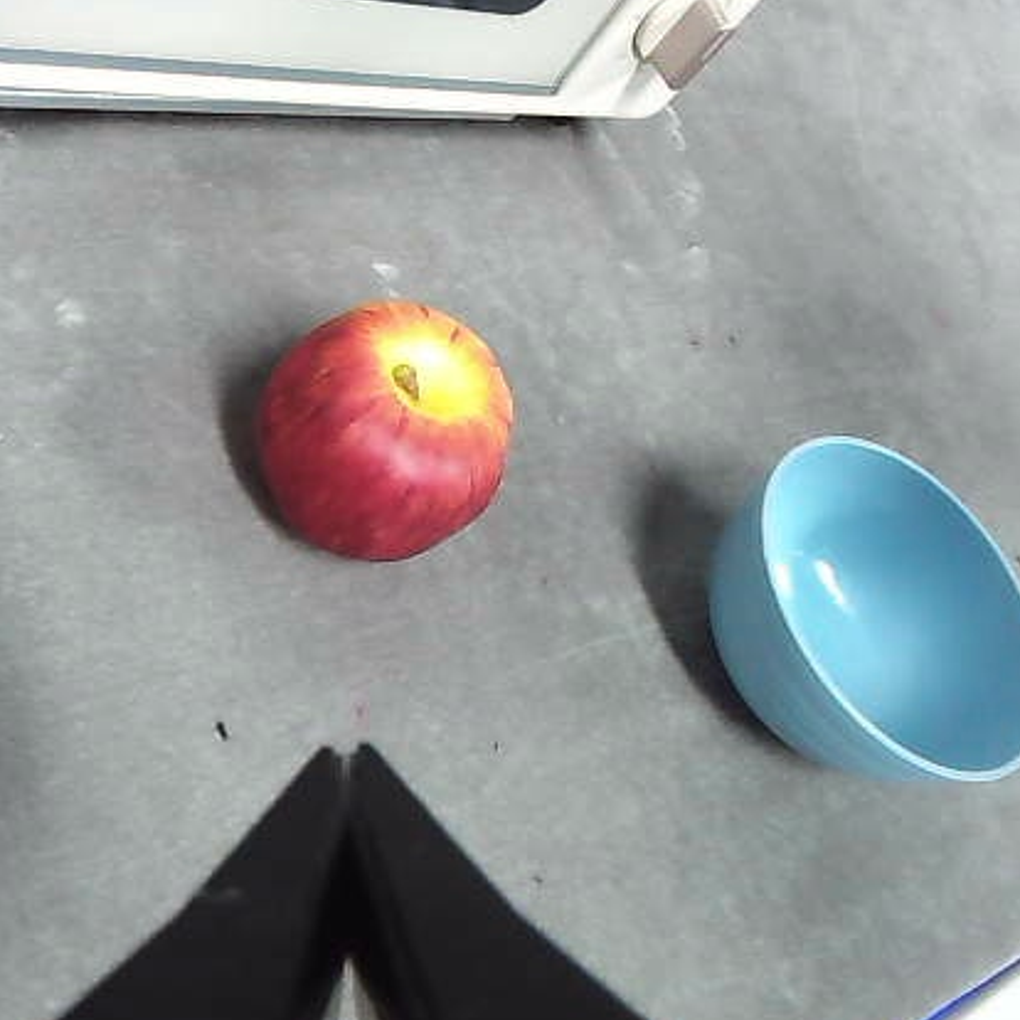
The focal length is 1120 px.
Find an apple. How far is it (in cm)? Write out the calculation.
Location: (388, 432)
Opposite edges: (269, 489), (500, 374)
Apparent size = √((500 - 269)² + (489 - 374)²) = 258 px
Physical size ≈ 7.5 cm
Depth = focal length · physical size / apparent size = 1120 · 7.5 / 258 = 32.6 cm
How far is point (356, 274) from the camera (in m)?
0.41
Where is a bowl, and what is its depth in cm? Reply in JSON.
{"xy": [880, 607], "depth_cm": 42.5}
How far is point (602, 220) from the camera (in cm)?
49.0
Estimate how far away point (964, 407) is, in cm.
54.9
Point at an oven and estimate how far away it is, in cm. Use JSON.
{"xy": [210, 23], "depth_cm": 35.4}
